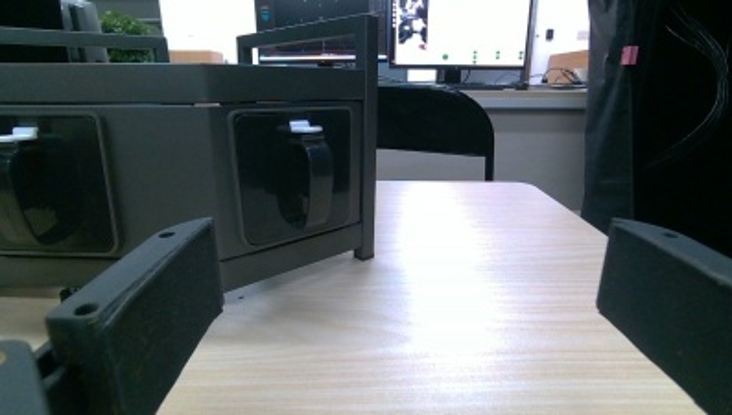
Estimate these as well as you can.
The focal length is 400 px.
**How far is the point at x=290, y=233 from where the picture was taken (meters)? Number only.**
0.211

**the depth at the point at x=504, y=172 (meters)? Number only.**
1.666

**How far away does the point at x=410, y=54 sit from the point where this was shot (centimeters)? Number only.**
179.8

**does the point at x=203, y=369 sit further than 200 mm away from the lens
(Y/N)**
N

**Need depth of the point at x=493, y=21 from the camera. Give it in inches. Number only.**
67.5

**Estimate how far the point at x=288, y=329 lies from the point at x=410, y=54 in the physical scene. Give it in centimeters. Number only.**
179.4

